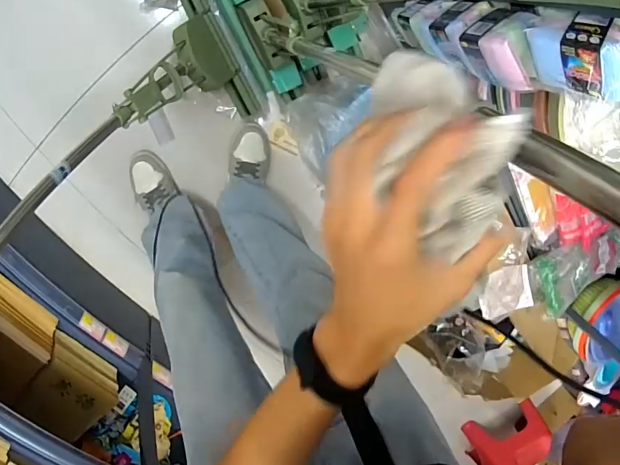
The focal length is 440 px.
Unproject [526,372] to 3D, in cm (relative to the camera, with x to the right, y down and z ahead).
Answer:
(83.3, 55.6, 152.4)

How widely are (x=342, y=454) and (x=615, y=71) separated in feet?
1.845

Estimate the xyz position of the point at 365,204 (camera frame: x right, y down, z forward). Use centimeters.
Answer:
(2.9, -1.5, 23.0)

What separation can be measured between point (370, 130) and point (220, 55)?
0.784 metres

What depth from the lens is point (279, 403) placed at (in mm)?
305

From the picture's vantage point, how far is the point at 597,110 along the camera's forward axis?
43.1 centimetres

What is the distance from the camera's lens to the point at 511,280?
4.014 feet

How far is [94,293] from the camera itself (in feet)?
3.502

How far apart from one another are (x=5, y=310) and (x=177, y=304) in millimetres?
464

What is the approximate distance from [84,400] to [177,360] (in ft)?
1.886

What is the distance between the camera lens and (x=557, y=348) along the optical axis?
1528 mm

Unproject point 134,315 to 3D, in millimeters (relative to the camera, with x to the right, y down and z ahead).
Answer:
(-474, 212, 1098)

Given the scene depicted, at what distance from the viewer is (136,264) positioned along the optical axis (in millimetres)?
1089

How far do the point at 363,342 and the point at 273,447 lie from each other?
0.115 m

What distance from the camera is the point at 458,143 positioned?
20.5 cm

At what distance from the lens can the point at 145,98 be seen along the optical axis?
715 mm

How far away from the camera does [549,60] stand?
0.458m
